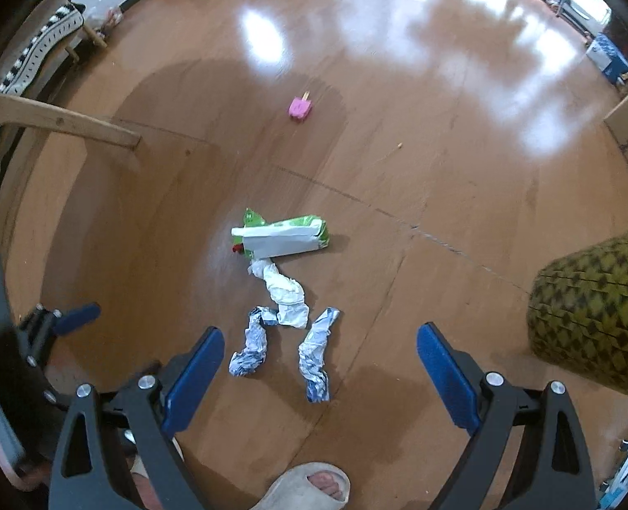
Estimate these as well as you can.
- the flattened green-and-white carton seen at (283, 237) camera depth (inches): 12.6
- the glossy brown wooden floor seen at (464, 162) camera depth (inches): 13.9
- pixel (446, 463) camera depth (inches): 11.1
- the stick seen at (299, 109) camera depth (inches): 15.2
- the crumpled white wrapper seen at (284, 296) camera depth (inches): 12.9
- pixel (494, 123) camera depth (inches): 14.1
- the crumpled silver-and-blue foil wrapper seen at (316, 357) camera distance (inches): 12.4
